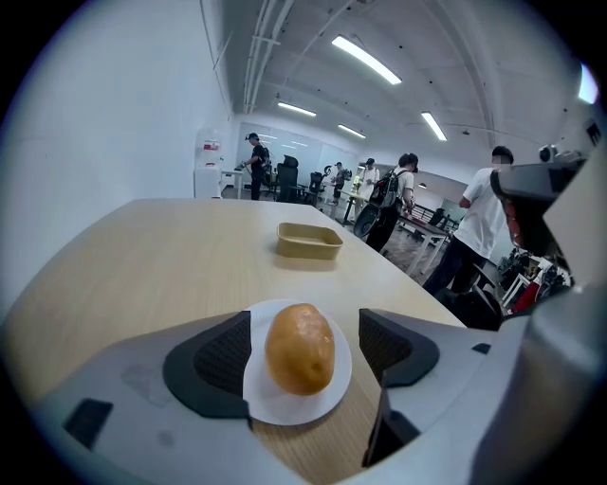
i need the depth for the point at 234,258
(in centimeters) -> 27.7 cm.
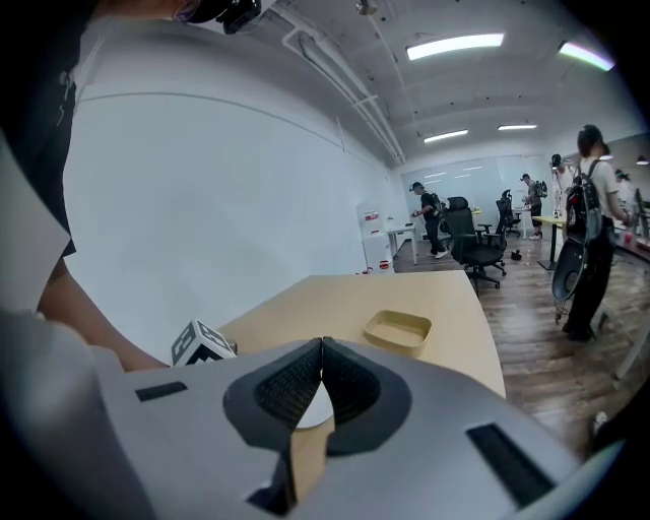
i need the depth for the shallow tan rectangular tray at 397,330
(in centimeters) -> 38.6 cm.
